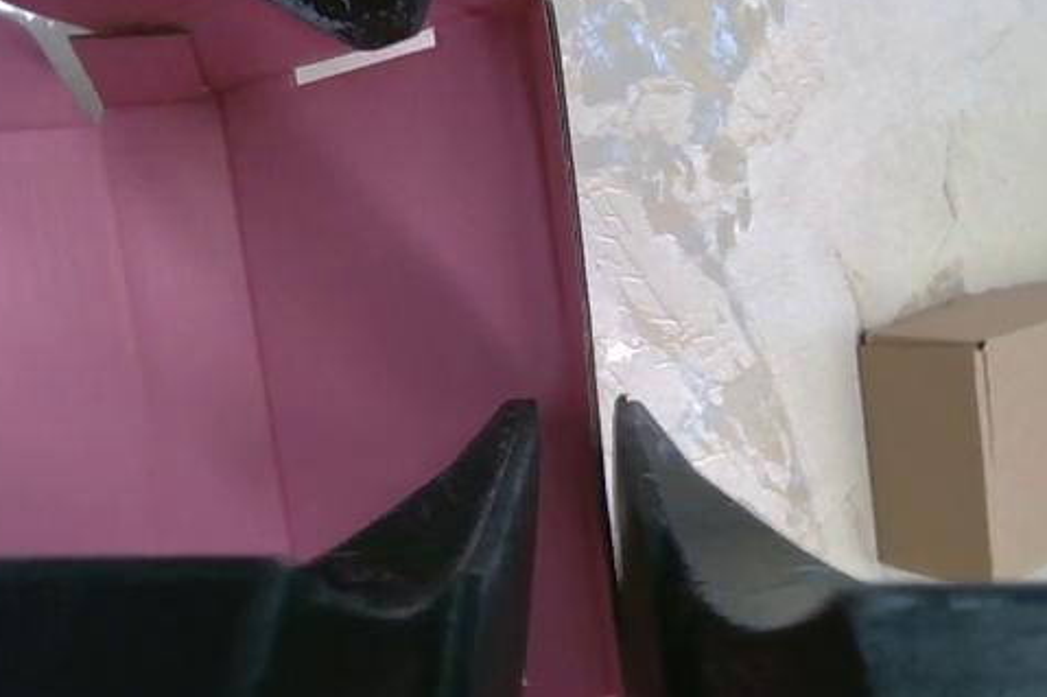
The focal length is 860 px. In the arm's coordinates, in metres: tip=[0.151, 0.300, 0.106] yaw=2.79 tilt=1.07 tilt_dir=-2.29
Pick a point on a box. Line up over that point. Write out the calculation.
Box: pixel (1030, 411)
Going straight down, the gripper lands at: (570, 418)
Error right in the picture: about 0.235 m
Error up in the picture: about -0.004 m
Picture right, in the arm's axes = (cos(yaw), sin(yaw)) = (cos(2.79), sin(2.79)) = (-0.939, 0.344)
Picture up, in the arm's axes = (-sin(yaw), cos(yaw)) = (-0.344, -0.939)
Move = error right * picture right + error up * picture up = 0.235 * (-0.939, 0.344) + (-0.004) * (-0.344, -0.939) = (-0.219, 0.085) m
Goal = tip + move = (0.151, 0.300) + (-0.219, 0.085) = (-0.068, 0.385) m
Distance to move = sqrt((-0.219)^2 + 0.085^2) = 0.235 m
Lined up already (within 0.02 m)? 0.235 >= 0.02, so no
